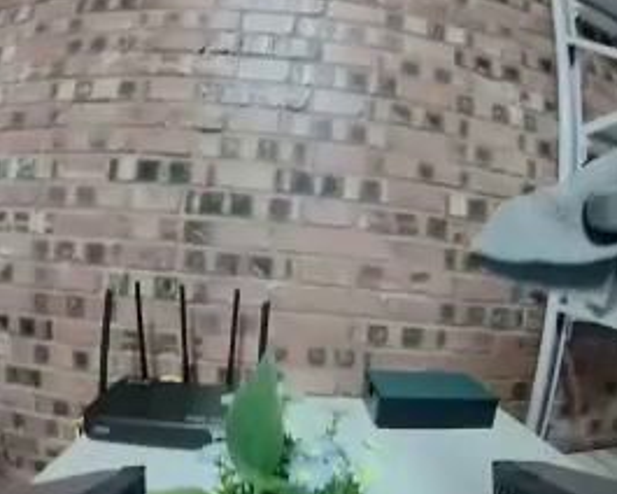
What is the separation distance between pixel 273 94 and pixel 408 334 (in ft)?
1.91

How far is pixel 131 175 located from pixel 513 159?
0.84 m

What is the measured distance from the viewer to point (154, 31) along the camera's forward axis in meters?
0.72

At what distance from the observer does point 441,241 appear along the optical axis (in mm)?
729

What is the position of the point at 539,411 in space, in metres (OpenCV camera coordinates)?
(0.542, 0.373, 0.665)

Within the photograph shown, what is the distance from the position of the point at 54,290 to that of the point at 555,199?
2.855ft

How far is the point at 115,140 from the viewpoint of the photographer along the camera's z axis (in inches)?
27.64

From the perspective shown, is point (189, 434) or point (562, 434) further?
point (562, 434)

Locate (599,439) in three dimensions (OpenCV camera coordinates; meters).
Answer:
(0.851, 0.536, 0.732)

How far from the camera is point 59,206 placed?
689 millimetres

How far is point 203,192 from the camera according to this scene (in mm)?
707

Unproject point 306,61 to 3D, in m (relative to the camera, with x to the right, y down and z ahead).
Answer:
(-0.008, -0.401, 0.732)

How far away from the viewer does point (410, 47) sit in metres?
0.75

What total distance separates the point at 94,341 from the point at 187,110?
1.725 ft

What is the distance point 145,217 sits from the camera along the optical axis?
0.70 m

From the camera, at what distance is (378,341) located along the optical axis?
28.02 inches

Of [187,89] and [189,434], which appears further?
[187,89]

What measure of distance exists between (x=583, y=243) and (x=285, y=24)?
0.77 metres

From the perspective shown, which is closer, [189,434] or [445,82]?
[189,434]

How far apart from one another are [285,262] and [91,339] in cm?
45.3

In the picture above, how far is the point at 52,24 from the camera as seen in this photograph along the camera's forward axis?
70.5 centimetres
